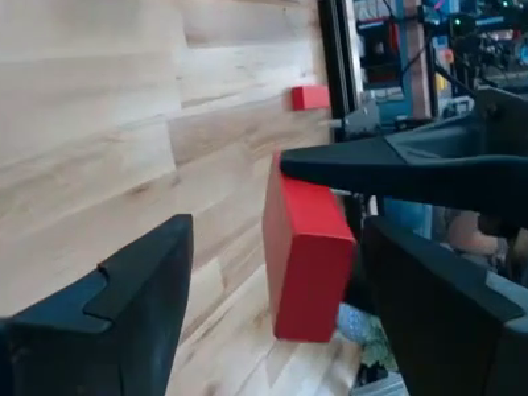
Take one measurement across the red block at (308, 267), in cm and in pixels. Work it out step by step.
Physical size ≈ 4.8 cm
Edge pixels: (308, 184), (308, 341)
Apparent size = 341 - 184 = 157 px
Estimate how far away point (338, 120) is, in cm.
64.0
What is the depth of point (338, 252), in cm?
11.1
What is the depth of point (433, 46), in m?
1.629
